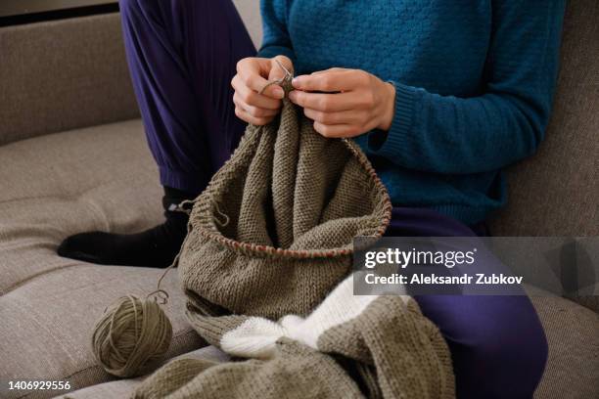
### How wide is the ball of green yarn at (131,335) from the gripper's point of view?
Something like 0.10 m.

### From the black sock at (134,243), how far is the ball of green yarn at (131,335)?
I get 0.38 m.

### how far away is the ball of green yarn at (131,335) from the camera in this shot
Around 1.40 m.

